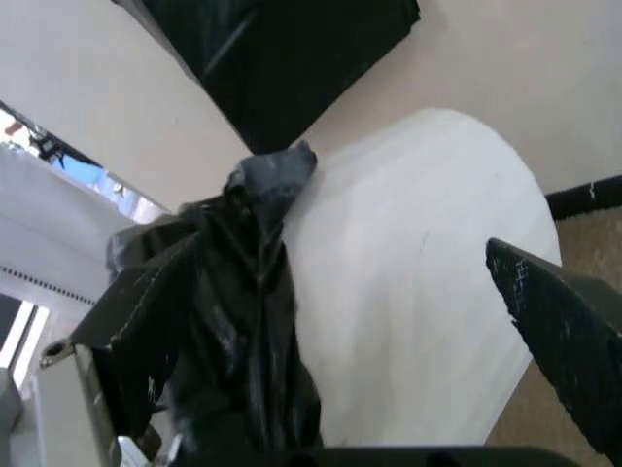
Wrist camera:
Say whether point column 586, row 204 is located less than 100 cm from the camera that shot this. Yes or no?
yes
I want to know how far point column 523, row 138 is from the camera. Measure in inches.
about 16.9 in
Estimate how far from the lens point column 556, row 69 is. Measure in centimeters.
about 35.2 cm
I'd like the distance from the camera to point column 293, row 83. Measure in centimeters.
about 35.2 cm
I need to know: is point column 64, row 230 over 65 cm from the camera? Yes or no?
yes
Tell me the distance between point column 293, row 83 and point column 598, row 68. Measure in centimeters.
about 33.6 cm
